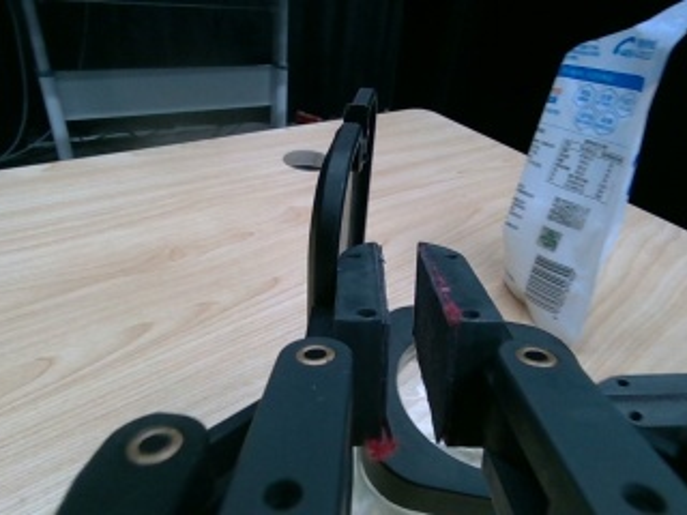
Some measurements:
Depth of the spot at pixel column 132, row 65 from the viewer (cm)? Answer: It's 149.5 cm away.
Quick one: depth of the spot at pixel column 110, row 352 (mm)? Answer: The camera is 250 mm from the spot at pixel column 110, row 352.
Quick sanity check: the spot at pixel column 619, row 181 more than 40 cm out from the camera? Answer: No.
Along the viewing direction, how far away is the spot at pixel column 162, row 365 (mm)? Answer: About 246 mm from the camera.
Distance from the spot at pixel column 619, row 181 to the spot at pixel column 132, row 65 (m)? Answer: ~1.600 m
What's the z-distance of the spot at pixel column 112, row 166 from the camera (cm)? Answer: I'd say 41.6 cm.
